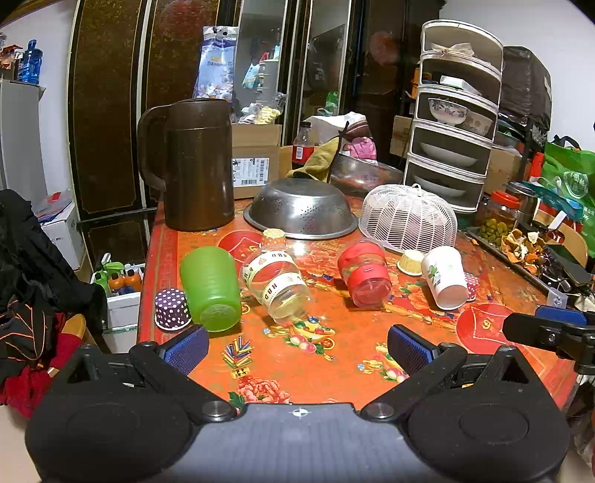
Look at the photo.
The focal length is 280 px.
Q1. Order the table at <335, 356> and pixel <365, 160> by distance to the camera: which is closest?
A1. That's the table at <335, 356>.

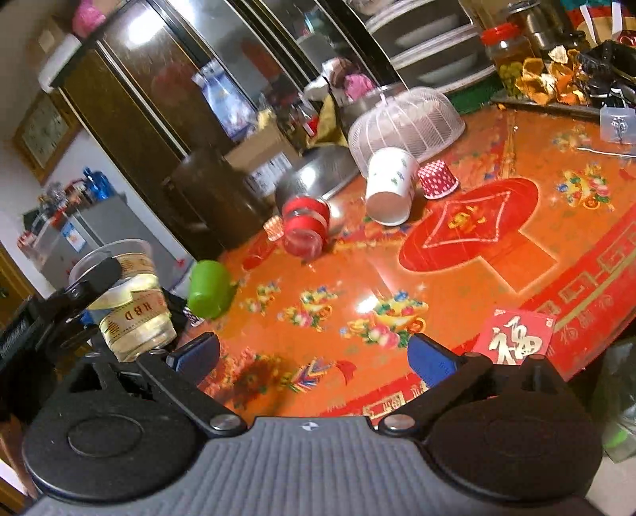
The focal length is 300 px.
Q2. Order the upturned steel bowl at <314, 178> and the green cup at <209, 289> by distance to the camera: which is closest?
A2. That's the green cup.

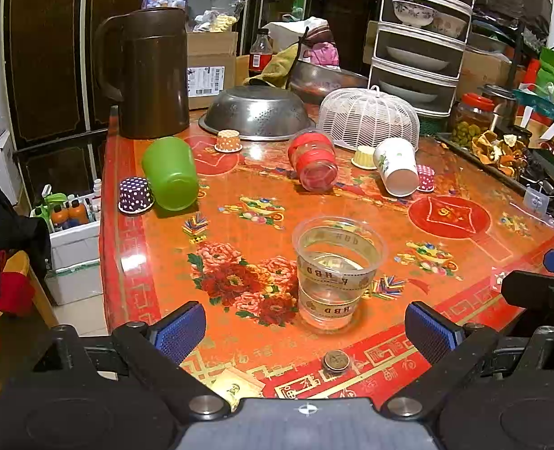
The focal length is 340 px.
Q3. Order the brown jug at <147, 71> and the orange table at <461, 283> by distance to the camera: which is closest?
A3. That's the orange table.

